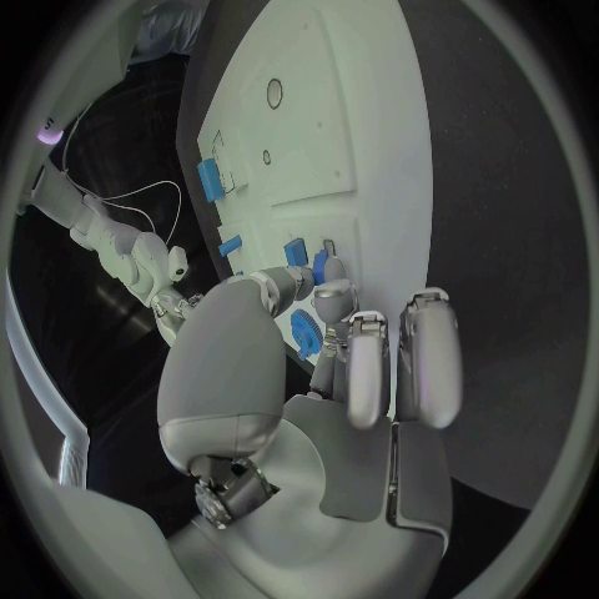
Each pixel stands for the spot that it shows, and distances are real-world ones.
The direct distance between point column 251, row 240 and point column 397, row 142 works out to 0.22 m.
Straight-line distance, point column 260, row 202 to point column 277, row 220: 0.04 m.
In this image, the depth of point column 235, row 219 is roughly 0.27 m.
The distance between the lens and point column 260, row 202 is 0.20 m.
The distance from the camera to point column 388, row 152 is 0.08 m.
Of point column 277, row 220 and point column 353, row 189, the more remote from the camera is point column 277, row 220.
